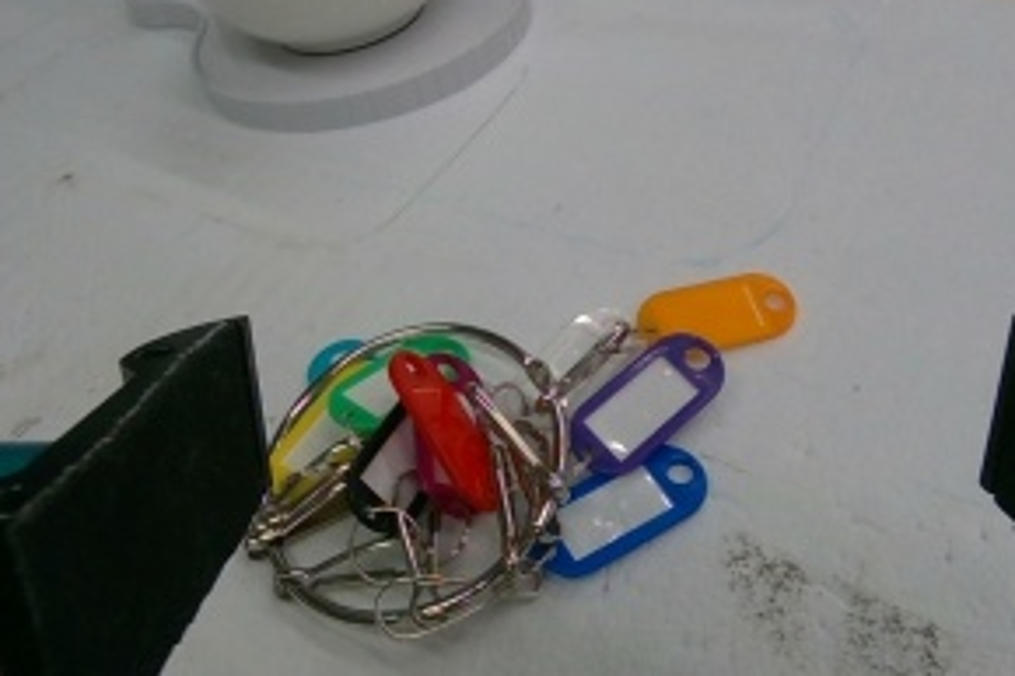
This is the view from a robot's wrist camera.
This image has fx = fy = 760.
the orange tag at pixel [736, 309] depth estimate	22.1 cm
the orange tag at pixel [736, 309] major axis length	4.6 cm
